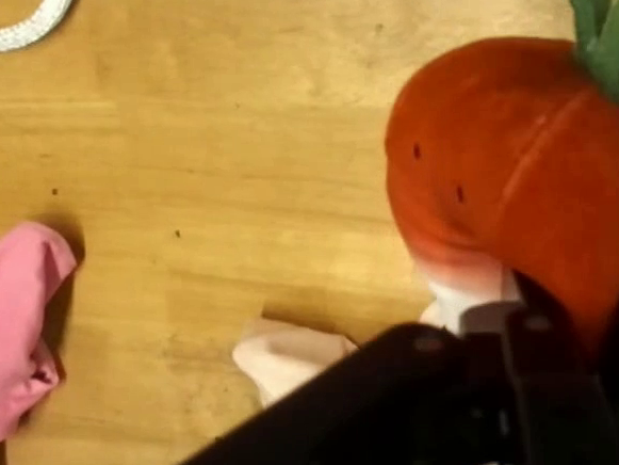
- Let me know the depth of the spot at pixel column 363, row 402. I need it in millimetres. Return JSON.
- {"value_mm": 106}
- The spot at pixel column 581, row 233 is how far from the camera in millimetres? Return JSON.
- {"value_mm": 135}
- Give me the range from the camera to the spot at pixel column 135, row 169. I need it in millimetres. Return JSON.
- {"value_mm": 516}
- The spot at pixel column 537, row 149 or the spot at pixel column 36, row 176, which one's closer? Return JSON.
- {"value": "spot at pixel column 537, row 149"}
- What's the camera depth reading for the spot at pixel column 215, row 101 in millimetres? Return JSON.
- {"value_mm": 481}
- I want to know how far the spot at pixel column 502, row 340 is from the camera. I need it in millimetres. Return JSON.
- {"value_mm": 126}
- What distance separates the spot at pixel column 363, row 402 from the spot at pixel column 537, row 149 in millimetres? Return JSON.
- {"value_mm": 60}
